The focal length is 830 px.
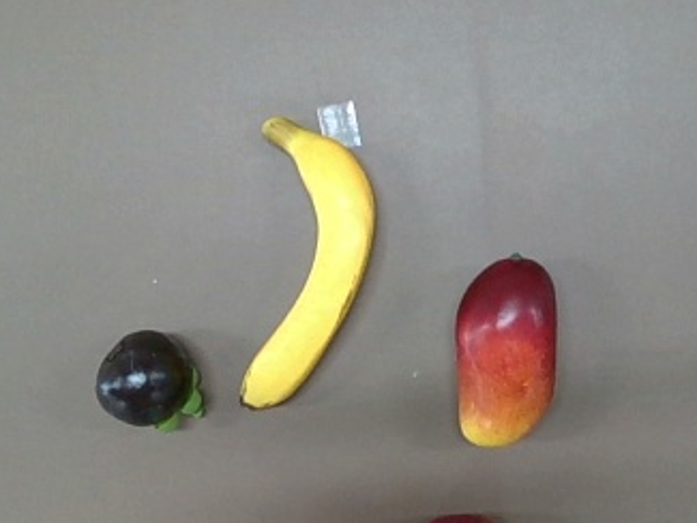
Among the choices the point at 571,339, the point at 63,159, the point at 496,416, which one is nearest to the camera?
the point at 496,416

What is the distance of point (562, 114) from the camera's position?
53.7cm

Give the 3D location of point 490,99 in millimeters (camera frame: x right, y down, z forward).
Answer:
(92, -103, 543)

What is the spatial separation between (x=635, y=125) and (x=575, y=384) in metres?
0.172

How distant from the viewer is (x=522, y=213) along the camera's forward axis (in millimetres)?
543

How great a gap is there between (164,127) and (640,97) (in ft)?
1.019

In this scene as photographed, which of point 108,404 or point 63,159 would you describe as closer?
point 108,404

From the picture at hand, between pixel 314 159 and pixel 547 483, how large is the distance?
26.6 centimetres

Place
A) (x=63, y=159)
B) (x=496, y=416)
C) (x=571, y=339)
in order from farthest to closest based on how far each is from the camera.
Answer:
(x=63, y=159) → (x=571, y=339) → (x=496, y=416)

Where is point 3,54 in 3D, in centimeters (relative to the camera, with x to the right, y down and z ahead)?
(-23.0, -13.7, 58.2)

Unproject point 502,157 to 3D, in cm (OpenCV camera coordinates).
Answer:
(10.1, -6.7, 54.4)

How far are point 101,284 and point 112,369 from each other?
77 mm

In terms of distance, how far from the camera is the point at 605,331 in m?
0.540

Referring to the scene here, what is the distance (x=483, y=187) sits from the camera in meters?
0.546

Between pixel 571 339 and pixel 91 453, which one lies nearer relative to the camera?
pixel 571 339

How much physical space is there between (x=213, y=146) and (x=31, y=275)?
0.157 metres

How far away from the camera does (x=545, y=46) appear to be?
1.761ft

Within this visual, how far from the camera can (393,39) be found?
54.9 cm

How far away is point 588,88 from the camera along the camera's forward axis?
1.754 ft

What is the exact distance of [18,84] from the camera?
58.1 centimetres

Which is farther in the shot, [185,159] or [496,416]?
[185,159]

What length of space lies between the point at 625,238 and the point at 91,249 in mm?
359

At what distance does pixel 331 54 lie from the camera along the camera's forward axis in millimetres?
554
